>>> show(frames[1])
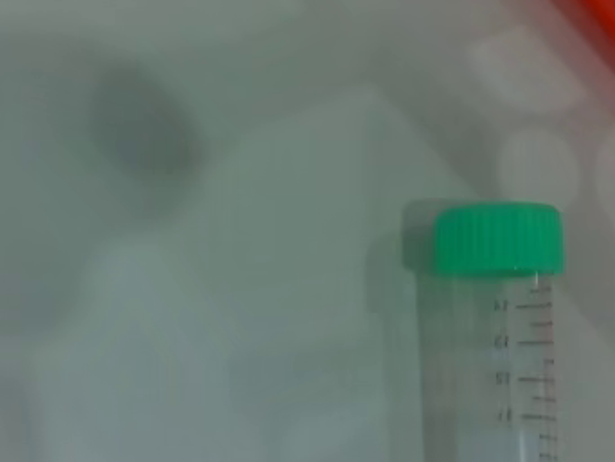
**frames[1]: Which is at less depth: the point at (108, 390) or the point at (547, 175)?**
point at (108, 390)

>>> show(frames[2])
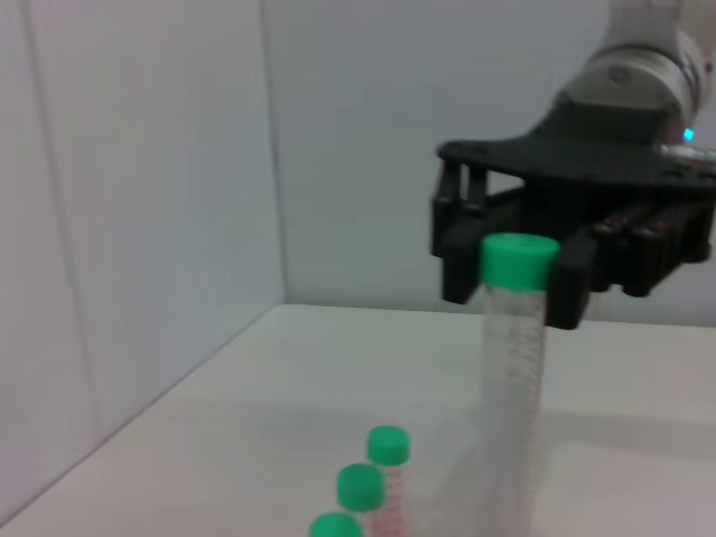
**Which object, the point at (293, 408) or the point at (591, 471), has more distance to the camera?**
point at (293, 408)

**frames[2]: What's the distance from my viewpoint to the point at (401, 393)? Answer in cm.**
63

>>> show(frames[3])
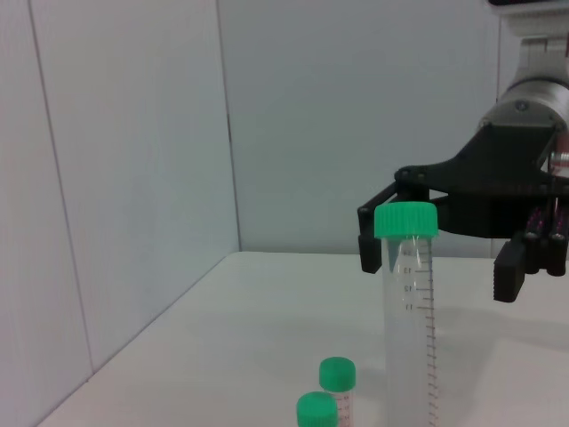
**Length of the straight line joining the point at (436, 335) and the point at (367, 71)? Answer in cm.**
36

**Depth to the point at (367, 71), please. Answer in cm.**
74

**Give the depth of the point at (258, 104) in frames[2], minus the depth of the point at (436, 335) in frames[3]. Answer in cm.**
19

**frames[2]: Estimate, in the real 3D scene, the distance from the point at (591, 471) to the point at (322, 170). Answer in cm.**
47

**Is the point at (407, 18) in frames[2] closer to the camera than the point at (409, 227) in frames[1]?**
Nope.

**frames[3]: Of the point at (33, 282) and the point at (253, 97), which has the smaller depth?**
point at (33, 282)

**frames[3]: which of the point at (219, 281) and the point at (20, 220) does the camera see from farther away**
point at (219, 281)

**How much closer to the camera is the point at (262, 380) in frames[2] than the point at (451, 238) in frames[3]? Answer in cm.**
13

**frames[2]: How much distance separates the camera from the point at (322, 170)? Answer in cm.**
82

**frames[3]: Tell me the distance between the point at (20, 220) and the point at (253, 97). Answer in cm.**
43

